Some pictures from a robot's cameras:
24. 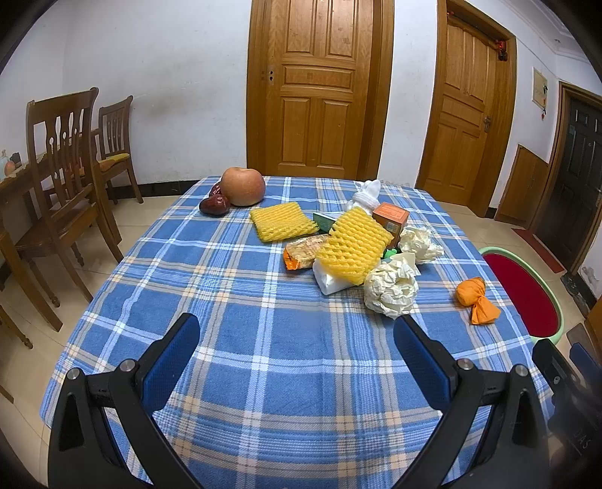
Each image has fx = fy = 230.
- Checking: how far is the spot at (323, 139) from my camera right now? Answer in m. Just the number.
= 1.681
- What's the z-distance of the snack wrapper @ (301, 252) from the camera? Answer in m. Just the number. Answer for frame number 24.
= 0.256
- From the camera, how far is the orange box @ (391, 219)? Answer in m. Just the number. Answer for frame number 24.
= 0.280
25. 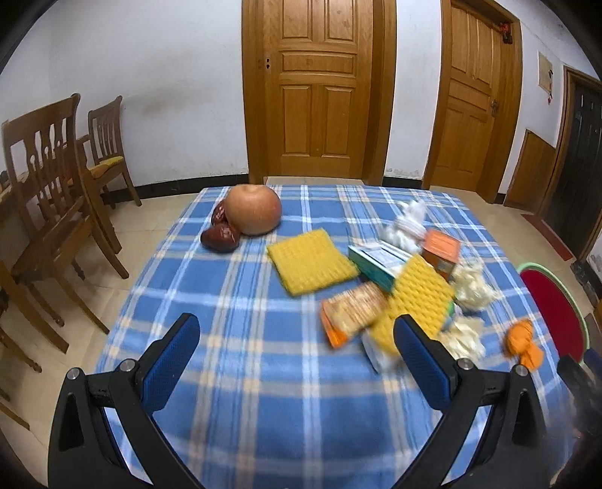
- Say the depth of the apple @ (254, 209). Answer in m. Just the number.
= 0.275
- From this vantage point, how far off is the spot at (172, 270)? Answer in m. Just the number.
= 0.254
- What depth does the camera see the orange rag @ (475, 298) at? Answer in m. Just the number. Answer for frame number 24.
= 0.203
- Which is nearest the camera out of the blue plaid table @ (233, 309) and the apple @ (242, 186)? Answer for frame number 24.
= blue plaid table
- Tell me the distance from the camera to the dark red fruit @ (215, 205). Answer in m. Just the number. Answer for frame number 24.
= 0.337
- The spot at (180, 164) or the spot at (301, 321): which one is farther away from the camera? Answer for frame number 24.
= spot at (180, 164)
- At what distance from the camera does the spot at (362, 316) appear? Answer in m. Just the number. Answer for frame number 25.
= 0.186
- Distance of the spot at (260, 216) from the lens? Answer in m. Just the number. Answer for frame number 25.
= 0.280
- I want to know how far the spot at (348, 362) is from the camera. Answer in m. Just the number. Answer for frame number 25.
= 0.174
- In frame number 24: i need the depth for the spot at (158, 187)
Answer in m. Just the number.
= 1.660
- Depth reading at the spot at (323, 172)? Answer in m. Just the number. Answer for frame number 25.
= 1.788
